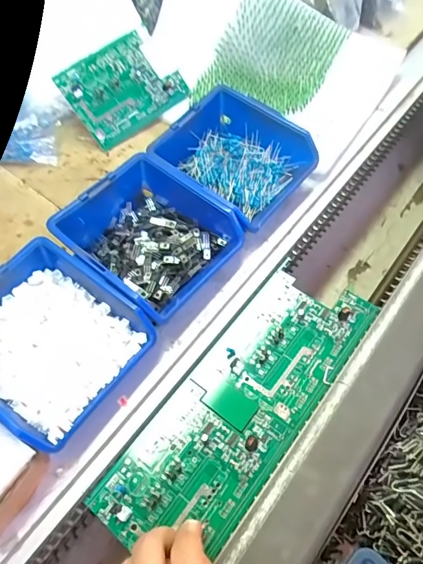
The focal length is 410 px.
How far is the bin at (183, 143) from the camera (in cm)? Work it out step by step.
Opposite edges: (189, 110), (292, 192)
Physical size ≈ 13.4 cm
Apparent size = √((292 - 189)² + (192 - 110)²) = 132 px
Distance = focal length × physical size / apparent size = 410 × 13.4 / 132 = 41.6 cm
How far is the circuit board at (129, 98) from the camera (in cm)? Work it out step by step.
Opposite edges: (87, 129), (177, 70)
Physical size ≈ 12.6 cm
Apparent size = √((177 - 87)² + (129 - 70)²) = 108 px
Distance = focal length × physical size / apparent size = 410 × 12.6 / 108 = 47.8 cm
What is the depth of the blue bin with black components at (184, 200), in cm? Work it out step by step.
Opposite edges: (93, 184), (204, 284)
Physical size ≈ 13.3 cm
Apparent size = √((204 - 93)² + (284 - 184)²) = 149 px
Distance = focal length × physical size / apparent size = 410 × 13.3 / 149 = 36.6 cm
